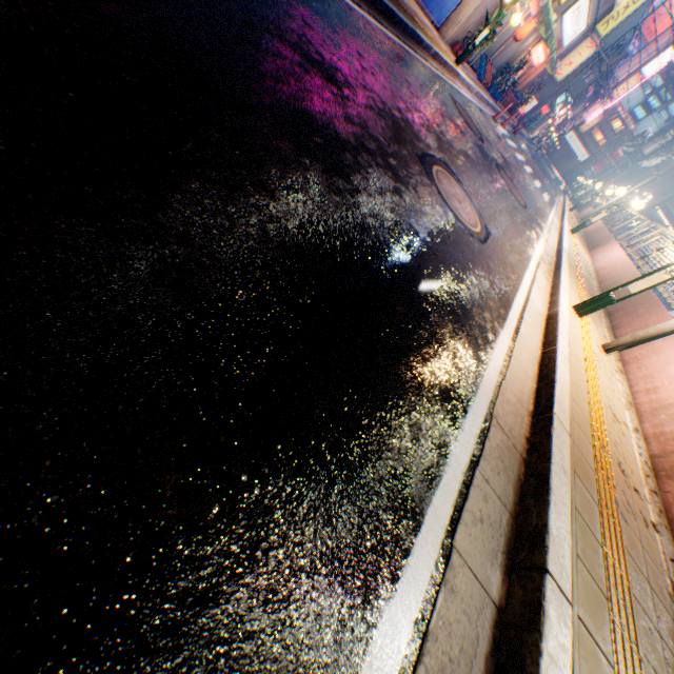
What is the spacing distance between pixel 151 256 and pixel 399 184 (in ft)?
8.76

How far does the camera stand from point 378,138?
341 cm

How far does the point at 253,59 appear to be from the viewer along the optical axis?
7.71ft

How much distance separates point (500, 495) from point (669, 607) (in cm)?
192

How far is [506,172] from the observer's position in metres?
9.64

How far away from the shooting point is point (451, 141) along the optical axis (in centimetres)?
601

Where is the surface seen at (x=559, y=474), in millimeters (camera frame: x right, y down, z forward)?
(1470, 907, 2225)

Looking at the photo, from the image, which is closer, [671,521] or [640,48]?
[671,521]

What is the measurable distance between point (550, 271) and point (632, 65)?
58524mm

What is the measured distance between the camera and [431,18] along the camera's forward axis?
11.8m

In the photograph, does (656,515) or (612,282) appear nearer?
(656,515)

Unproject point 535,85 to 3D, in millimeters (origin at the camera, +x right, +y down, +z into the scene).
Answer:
(18887, -23897, 32062)

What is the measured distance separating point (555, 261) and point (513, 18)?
8.15 metres

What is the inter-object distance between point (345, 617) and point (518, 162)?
57.0 feet

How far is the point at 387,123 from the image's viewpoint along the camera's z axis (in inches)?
151

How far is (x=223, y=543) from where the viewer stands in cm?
96

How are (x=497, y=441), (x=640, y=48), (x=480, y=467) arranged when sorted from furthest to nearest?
(x=640, y=48), (x=497, y=441), (x=480, y=467)

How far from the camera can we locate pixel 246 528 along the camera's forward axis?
102 cm

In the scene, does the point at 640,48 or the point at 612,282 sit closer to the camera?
the point at 612,282

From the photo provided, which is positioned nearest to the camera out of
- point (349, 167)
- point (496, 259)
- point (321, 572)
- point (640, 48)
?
point (321, 572)

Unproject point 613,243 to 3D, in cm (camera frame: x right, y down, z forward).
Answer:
(1157, -390, 1411)

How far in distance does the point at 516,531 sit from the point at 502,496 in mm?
184

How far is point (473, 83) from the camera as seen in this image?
1357 centimetres
